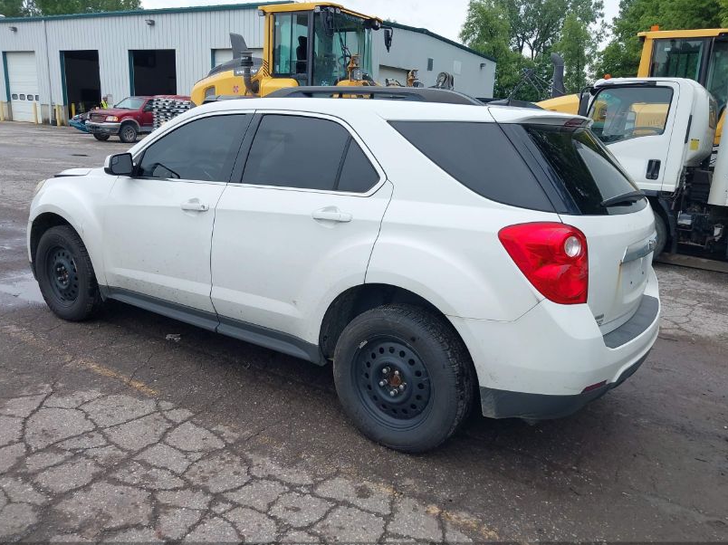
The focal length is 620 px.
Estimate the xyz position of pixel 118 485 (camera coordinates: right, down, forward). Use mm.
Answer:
(-1157, 1003, 2924)

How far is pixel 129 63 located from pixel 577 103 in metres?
28.5

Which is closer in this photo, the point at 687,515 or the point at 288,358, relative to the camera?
the point at 687,515

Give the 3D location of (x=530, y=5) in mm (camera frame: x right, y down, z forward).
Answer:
(19914, -31972, 74754)

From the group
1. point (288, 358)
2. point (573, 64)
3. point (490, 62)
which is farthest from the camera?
point (573, 64)

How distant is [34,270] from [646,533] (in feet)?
15.6

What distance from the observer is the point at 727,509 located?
9.73ft

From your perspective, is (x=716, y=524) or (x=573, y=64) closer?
(x=716, y=524)

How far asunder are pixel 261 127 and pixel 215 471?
6.69 ft

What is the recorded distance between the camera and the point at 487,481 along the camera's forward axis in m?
3.12

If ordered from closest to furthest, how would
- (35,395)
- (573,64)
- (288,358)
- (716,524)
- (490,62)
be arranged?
(716,524), (35,395), (288,358), (490,62), (573,64)

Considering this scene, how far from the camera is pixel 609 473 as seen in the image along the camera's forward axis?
3.23 m

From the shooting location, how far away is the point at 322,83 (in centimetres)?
1253

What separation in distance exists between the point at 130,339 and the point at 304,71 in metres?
8.87

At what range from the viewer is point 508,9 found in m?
74.2

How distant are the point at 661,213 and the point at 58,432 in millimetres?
7231

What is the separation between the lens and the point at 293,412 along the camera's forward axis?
372 centimetres

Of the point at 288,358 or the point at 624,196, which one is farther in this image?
the point at 288,358

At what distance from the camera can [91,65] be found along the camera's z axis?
125 feet

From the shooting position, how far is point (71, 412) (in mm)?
3576

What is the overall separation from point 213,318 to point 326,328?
37.0 inches

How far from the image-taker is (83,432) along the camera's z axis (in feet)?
11.1

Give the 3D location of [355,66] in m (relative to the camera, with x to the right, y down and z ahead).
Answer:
(-0.17, -4.14, 12.52)
